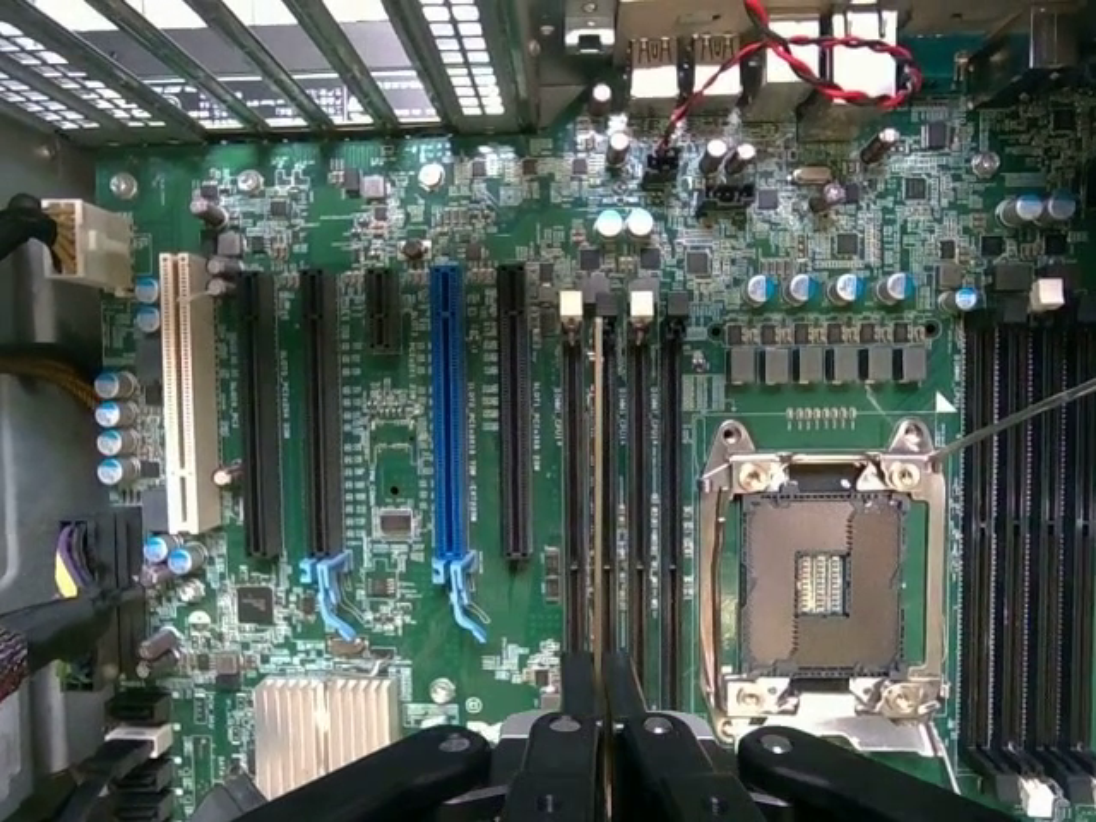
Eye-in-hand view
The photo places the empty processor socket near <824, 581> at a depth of twenty-one centimetres.
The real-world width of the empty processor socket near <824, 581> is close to five centimetres.
